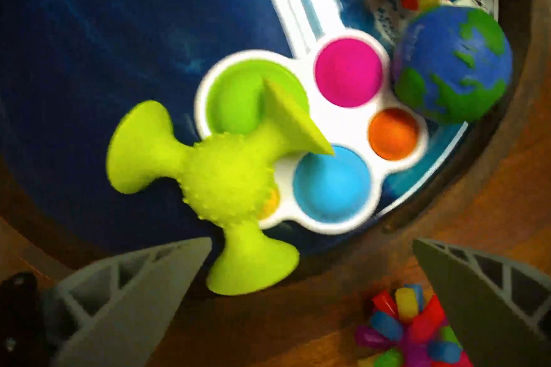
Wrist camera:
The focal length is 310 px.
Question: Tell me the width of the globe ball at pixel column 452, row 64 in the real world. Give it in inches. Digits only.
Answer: 2.4

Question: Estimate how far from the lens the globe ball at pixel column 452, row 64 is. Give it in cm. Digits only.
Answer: 14.0

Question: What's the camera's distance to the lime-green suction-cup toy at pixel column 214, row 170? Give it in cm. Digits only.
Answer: 13.5

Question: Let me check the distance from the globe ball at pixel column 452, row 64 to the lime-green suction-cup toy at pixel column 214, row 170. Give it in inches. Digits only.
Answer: 4.8

